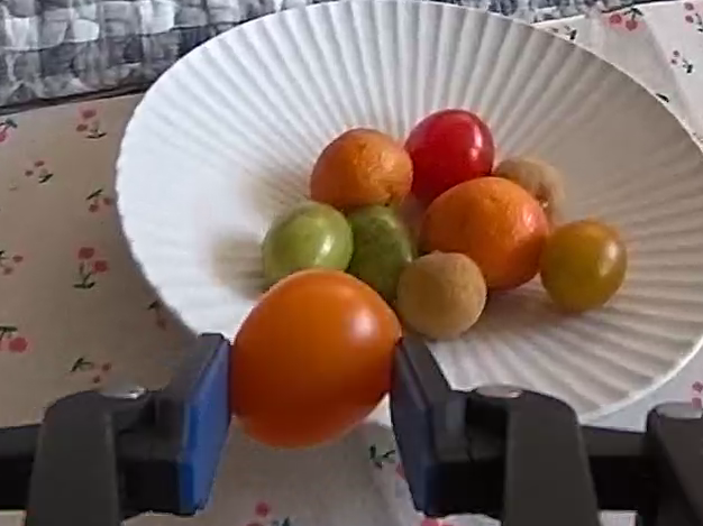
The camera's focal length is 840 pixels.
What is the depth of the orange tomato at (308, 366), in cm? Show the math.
Real size ≈ 3.5 cm
Endpoints: (260, 441), (363, 283)
Apparent size = √((363 - 260)² + (441 - 283)²) = 189 px
Distance from the camera = focal length · real size / apparent size = 840 · 3.5 / 189 = 15.6 cm
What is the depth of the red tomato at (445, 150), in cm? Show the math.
Real size ≈ 3.2 cm
Endpoints: (412, 167), (489, 130)
Apparent size = √((489 - 412)² + (167 - 130)²) = 85 px
Distance from the camera = focal length · real size / apparent size = 840 · 3.2 / 85 = 31.6 cm
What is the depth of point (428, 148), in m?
0.304
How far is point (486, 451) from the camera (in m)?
0.100
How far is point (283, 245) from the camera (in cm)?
25.4
